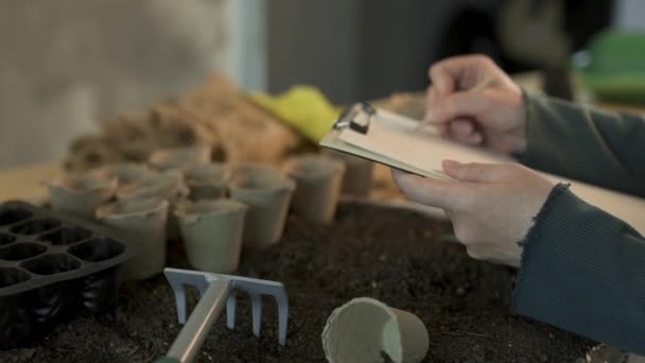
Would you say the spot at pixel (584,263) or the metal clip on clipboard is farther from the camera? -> the metal clip on clipboard
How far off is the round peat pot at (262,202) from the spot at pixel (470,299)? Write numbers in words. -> twenty-three centimetres
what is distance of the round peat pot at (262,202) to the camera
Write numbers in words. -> one hundred seven centimetres
